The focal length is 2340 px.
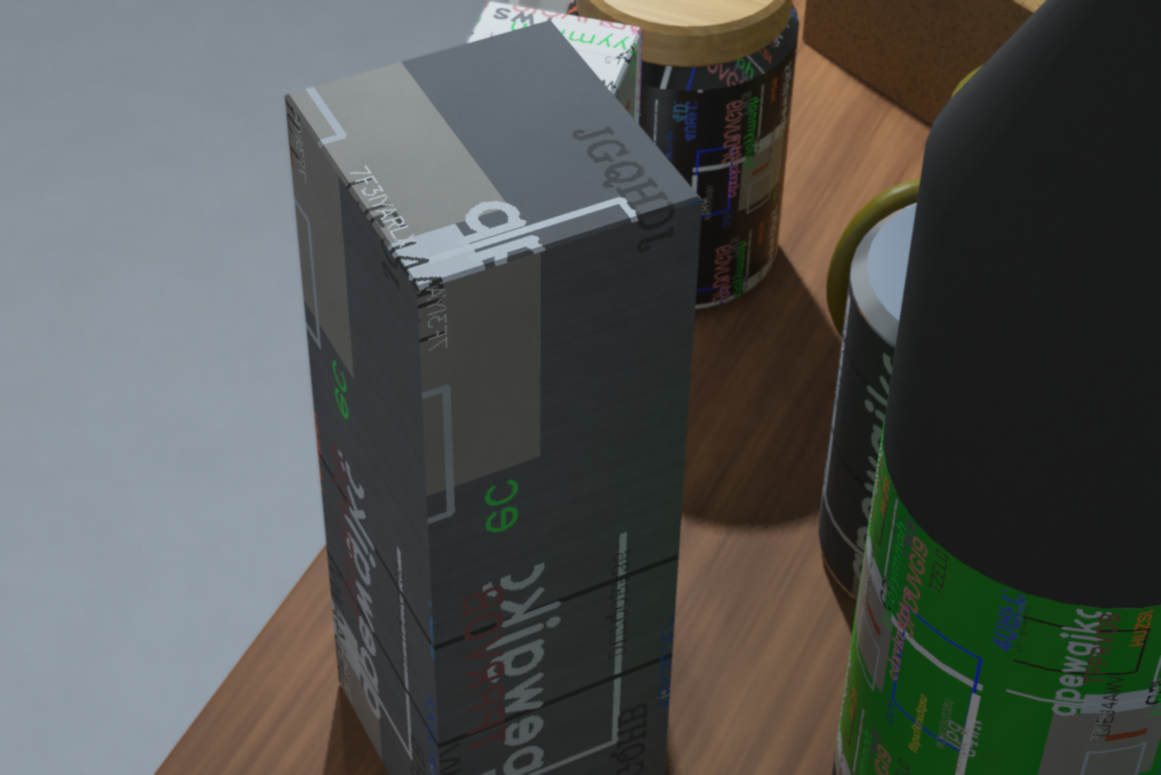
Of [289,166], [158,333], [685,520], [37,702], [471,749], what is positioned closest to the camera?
[471,749]

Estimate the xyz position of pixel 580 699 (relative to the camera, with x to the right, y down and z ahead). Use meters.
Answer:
(0.000, 0.079, 0.590)

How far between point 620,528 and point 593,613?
28 mm

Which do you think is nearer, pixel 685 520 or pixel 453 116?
pixel 453 116

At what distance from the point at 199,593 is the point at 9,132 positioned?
1.849 ft

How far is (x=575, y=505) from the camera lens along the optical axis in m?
0.538

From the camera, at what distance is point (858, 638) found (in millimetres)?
551

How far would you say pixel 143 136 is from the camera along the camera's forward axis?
200.2cm

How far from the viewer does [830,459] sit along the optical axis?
2.195 feet

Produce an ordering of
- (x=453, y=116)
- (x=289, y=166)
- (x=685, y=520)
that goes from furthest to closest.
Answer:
1. (x=289, y=166)
2. (x=685, y=520)
3. (x=453, y=116)

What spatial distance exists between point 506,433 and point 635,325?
0.037 m

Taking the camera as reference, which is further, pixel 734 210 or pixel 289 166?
pixel 289 166

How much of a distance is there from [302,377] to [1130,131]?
1.409 metres

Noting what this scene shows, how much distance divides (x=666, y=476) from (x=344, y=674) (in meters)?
0.146

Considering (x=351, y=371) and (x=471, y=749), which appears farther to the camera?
(x=471, y=749)

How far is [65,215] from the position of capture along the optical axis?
1926mm

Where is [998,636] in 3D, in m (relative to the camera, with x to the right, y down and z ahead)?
(0.089, 0.053, 0.495)

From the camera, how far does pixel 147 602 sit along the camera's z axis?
5.346 ft

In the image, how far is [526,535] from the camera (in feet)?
1.762

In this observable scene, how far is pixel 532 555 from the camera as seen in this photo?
0.543 meters

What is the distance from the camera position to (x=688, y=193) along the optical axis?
0.492 meters

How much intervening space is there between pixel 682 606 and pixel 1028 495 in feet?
0.750

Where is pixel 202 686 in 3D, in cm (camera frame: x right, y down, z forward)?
(-25.5, 20.2, 157.7)
